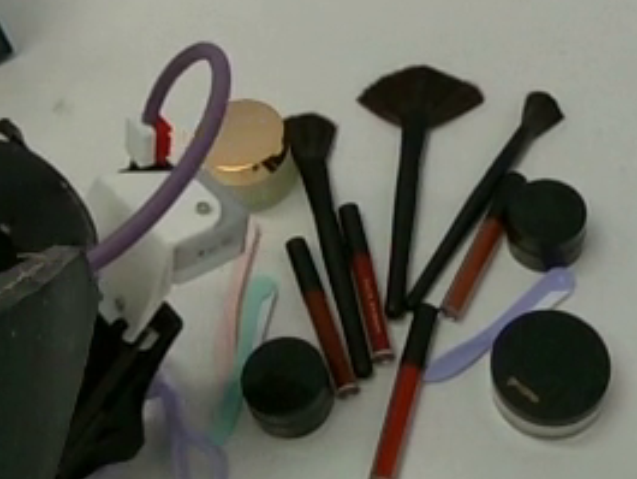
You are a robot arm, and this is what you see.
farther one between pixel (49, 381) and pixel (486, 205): Pixel (486, 205).
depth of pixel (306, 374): 19.9 in.
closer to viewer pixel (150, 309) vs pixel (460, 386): Pixel (150, 309).
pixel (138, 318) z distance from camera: 16.1 in.
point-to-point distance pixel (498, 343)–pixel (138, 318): 7.7 in.
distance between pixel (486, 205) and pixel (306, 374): 6.3 in.
